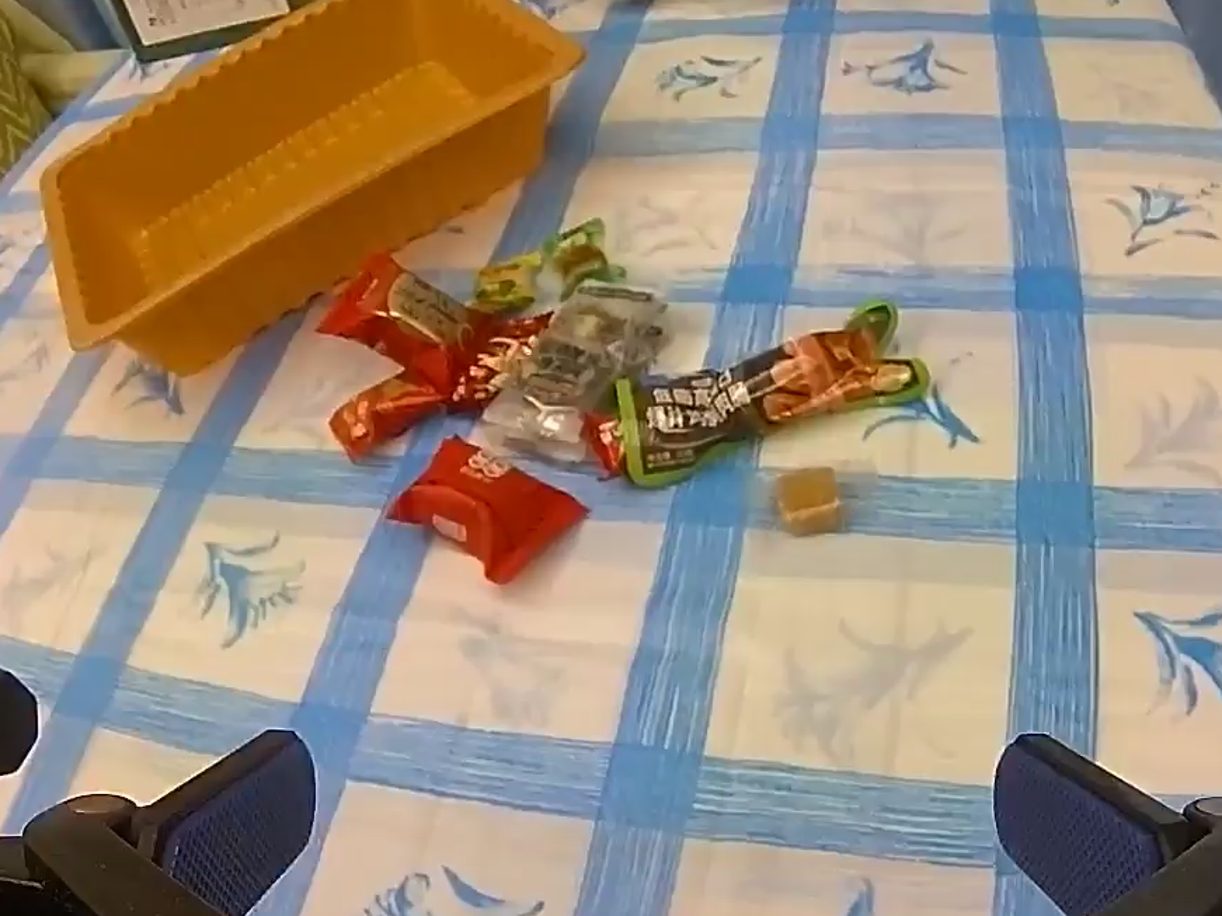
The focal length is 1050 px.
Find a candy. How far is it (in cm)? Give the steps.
Location: (473, 498)
Edges: (424, 471), (544, 546)
Apparent size = sqrt((544 - 424)^2 + (546 - 471)^2) = 142 px
Actual size: about 5.2 cm
Distance from the camera = focal length * actual size / apparent size = 1050 * 5.2 / 142 = 38.5 cm
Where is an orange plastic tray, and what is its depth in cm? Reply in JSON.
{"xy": [387, 105], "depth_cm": 58.7}
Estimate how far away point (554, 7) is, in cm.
63.6
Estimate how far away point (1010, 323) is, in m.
0.398
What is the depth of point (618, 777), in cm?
31.6
